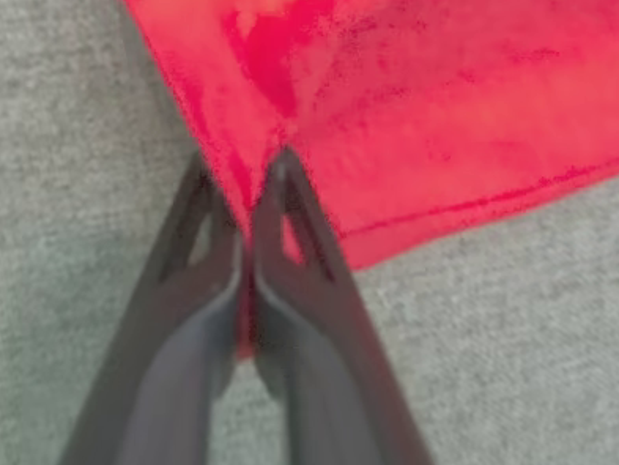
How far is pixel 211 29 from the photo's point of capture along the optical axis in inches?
3.83

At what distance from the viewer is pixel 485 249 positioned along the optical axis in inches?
4.79

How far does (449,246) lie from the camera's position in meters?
0.12

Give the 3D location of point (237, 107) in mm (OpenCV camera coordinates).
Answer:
(-9, -16, 98)

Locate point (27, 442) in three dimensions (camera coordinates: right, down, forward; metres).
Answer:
(-0.037, 0.028, 0.103)

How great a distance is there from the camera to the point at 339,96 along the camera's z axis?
109 mm

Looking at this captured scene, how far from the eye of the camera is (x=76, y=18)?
0.10m

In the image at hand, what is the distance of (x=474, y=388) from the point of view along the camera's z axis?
0.12 m

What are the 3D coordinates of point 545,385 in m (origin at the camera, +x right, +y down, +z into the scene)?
(0.037, 0.023, 0.130)

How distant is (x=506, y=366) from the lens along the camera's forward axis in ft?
0.41

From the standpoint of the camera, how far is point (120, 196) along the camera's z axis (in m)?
0.10

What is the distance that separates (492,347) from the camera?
0.12m

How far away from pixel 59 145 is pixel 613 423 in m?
0.10
